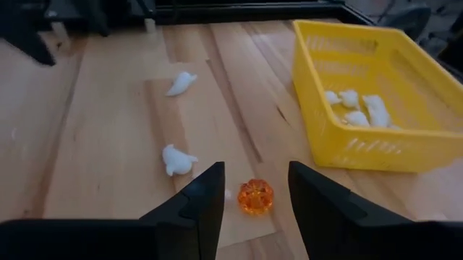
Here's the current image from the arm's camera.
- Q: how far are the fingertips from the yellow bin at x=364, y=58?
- My estimate: 21.5 centimetres.
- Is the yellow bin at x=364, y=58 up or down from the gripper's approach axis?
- The gripper should go up.
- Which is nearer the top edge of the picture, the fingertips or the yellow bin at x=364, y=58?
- The yellow bin at x=364, y=58 is nearer the top of the picture than the fingertips.
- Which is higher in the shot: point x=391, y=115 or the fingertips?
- In the shot, point x=391, y=115 appears higher than the fingertips.
